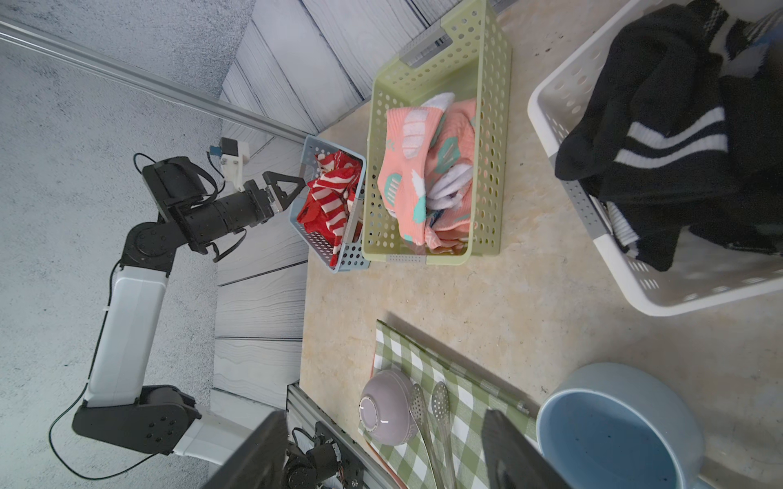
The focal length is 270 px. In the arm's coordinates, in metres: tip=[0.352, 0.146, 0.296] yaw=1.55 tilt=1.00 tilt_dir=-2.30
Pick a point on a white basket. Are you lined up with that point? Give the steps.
White basket: at (702, 284)
Going straight down, the gripper lands at: (602, 339)
Gap right in the image ≈ 0.071 m
Gap up in the image ≈ 0.050 m
Image right, in the arm's axes = (cos(yaw), sin(yaw)) = (cos(1.55), sin(1.55)) = (0.021, 1.000)
Image up, in the arm's axes = (-sin(yaw), cos(yaw)) = (-1.000, 0.021)
Move = gap right × image right + gap up × image up = 0.071 × (0.021, 1.000) + 0.050 × (-1.000, 0.021) = (-0.049, 0.072) m
Goal = tip + move = (0.352, 0.146) + (-0.049, 0.072) = (0.303, 0.218) m
Length of the move = √((-0.049)² + 0.072²) = 0.087 m
Lined up (within 0.02 m)? 0.087 ≥ 0.02, so no
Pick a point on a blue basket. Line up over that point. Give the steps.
Blue basket: at (352, 260)
Going straight down, the gripper lands at: (602, 339)
Gap right in the image ≈ -0.375 m
Gap up in the image ≈ 0.099 m
Image right, in the arm's axes = (cos(yaw), sin(yaw)) = (cos(1.55), sin(1.55)) = (0.021, 1.000)
Image up, in the arm's axes = (-sin(yaw), cos(yaw)) = (-1.000, 0.021)
Move = gap right × image right + gap up × image up = -0.375 × (0.021, 1.000) + 0.099 × (-1.000, 0.021) = (-0.107, -0.373) m
Goal = tip + move = (0.352, 0.146) + (-0.107, -0.373) = (0.245, -0.227) m
Length of the move = √((-0.107)² + (-0.373)²) = 0.388 m
Lined up before the move (within 0.02 m)? 0.388 ≥ 0.02, so no
